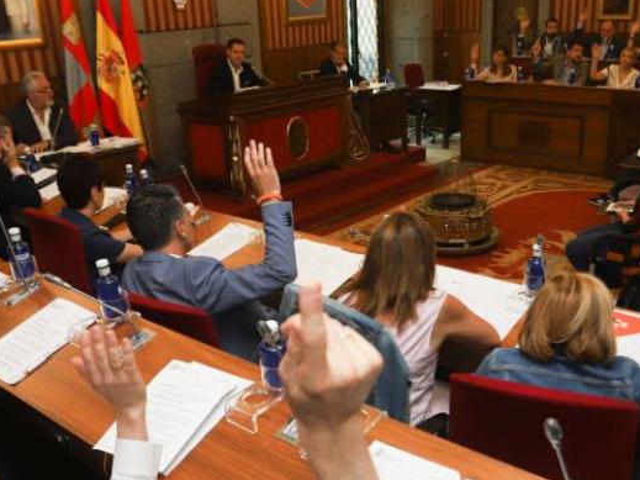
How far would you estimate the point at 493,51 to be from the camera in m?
11.2

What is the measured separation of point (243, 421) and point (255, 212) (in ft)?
15.6

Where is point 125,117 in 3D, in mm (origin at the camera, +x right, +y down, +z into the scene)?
(-1799, -1103, 6941)

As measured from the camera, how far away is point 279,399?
6.14ft

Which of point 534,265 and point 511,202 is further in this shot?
point 511,202

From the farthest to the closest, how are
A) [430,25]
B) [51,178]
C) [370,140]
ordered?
[430,25] → [370,140] → [51,178]

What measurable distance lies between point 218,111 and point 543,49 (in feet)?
16.8

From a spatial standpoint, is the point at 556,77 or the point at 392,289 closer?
the point at 392,289

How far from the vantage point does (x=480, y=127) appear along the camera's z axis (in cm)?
864

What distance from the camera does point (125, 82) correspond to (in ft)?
22.7

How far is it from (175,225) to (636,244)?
2.78 meters

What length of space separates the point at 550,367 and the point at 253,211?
4622 mm

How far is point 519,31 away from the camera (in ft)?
35.4

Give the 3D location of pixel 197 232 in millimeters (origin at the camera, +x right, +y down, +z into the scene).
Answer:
(-639, -26, 3849)

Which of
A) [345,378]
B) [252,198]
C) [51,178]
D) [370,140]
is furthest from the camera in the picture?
[370,140]

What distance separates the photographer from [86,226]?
350 centimetres

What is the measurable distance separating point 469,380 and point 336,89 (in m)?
5.90

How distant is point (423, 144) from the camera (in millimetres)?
9737

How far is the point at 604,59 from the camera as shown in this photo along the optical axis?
9163 mm

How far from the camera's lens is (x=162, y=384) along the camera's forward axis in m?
2.00

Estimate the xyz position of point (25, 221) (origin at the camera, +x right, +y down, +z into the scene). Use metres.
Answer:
(-1.61, -0.09, 4.05)

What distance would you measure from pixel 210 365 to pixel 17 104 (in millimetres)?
4632

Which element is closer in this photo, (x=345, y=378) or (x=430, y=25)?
(x=345, y=378)
